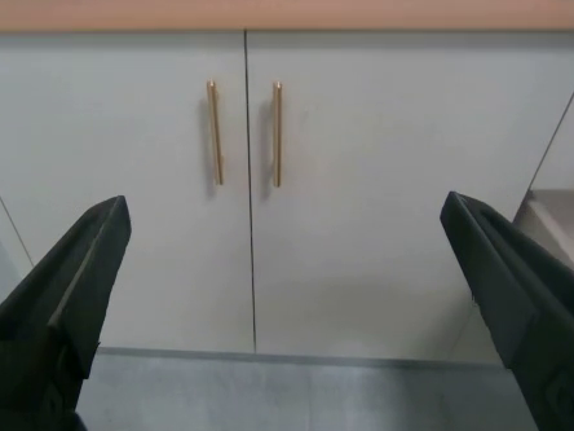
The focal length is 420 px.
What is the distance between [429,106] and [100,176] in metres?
0.472

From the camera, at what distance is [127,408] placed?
2.925ft

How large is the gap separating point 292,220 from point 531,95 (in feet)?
1.176

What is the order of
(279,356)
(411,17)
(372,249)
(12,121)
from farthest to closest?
1. (279,356)
2. (372,249)
3. (12,121)
4. (411,17)

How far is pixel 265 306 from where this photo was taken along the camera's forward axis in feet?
2.636

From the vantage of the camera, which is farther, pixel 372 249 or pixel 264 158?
pixel 372 249

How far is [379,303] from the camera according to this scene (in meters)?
0.803

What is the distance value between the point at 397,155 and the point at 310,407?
0.598 meters

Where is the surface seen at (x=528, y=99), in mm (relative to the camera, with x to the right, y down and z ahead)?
(304, -146, 551)

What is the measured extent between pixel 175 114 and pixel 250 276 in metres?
0.322

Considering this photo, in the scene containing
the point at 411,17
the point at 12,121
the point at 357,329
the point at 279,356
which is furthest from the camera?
the point at 279,356

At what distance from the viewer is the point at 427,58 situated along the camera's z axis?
20.34 inches

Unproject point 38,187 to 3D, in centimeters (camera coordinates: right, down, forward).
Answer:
(-38.3, -4.4, 62.7)

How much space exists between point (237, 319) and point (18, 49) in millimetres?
574

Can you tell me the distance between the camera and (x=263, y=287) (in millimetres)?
771

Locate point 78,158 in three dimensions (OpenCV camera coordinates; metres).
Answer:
(-0.301, -0.083, 0.595)

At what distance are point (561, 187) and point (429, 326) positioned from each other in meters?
0.355

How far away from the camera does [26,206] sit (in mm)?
649

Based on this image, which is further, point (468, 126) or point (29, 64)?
point (468, 126)

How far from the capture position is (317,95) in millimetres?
542

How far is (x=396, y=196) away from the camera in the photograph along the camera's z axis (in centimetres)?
64.5

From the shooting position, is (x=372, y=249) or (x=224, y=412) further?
(x=224, y=412)

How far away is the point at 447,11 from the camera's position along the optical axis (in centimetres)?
49.0
